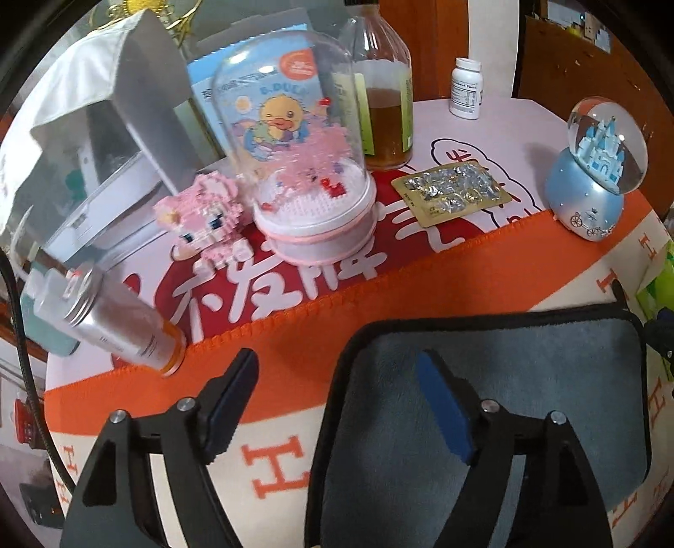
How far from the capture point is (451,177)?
9.59 inches

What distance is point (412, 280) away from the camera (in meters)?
0.197

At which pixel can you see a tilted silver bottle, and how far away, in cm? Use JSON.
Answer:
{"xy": [122, 321], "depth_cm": 13.7}

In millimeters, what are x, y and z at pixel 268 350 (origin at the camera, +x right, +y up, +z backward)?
(-50, -49, -188)

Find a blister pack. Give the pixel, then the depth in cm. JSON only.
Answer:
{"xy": [455, 190], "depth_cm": 23.4}

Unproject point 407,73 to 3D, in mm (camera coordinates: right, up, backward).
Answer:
(68, 198, -174)

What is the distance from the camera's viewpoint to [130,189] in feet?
0.659

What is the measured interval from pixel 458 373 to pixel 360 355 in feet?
0.215

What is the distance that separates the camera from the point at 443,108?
33.8cm

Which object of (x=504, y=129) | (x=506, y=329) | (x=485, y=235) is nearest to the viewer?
(x=506, y=329)

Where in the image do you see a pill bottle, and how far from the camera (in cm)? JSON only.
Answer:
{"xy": [466, 87], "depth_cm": 26.4}

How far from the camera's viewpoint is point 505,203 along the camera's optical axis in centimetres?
22.0

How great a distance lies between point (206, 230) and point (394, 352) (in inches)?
6.92

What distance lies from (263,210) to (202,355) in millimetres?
131

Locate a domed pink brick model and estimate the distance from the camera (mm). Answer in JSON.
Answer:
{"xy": [303, 169], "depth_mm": 178}

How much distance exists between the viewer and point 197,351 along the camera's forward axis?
19.6 cm

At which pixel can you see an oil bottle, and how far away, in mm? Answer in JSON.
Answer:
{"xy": [386, 106], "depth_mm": 194}

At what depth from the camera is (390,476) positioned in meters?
0.119

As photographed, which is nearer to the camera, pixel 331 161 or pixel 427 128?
pixel 331 161

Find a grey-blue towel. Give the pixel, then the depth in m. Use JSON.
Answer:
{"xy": [527, 380], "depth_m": 0.133}

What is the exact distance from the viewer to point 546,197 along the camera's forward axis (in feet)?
0.665

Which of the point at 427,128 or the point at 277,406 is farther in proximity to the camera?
the point at 427,128

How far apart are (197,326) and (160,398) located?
8.0 cm
